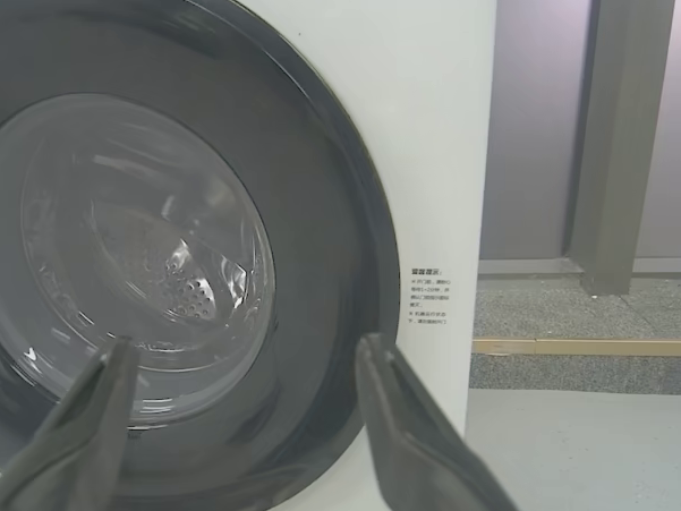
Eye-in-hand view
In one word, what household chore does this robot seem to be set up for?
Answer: Laundry
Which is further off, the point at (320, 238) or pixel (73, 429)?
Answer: the point at (320, 238)
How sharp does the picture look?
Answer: Somewhat soft and hazy
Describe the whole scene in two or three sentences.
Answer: A white front-loading machine with a round, dark-rimmed glass door fills most of the left side, and two grey gripper fingers reach in from the bottom. Printed text is visible on the white panel beside the door. To the right are grey panels with an upright post, a speckled stone ledge with a tan strip, and a pale floor.
